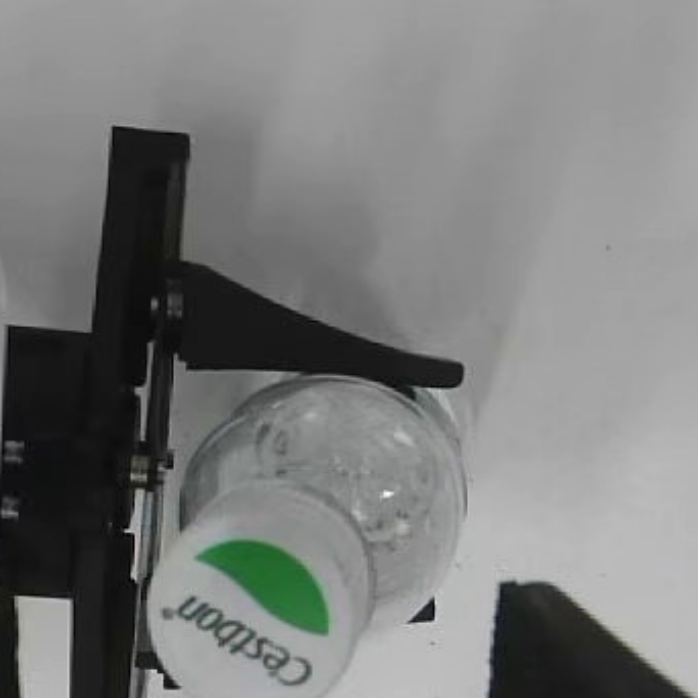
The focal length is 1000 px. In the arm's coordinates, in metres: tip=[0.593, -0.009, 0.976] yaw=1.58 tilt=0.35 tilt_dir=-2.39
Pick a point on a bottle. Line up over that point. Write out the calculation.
Bottle: pixel (325, 499)
Spot straight below the gripper: (287, 614)
Offset right in the image ≈ 0.003 m
Offset up in the image ≈ 0.014 m
Image right, in the arm's axes = (cos(yaw), sin(yaw)) = (cos(1.58), sin(1.58)) = (-0.009, 1.000)
Image up, in the arm's axes = (-sin(yaw), cos(yaw)) = (-1.000, -0.009)
Move = offset right · image right + offset up · image up = 0.003 · (-0.009, 1.000) + 0.014 · (-1.000, -0.009) = (-0.014, 0.003) m
Target = tip + move = (0.593, -0.009) + (-0.014, 0.003) = (0.579, -0.006) m
Length of the move = √((-0.014)² + 0.003²) = 0.014 m
Lined up already (within 0.02 m)? 0.014 < 0.02, so yes
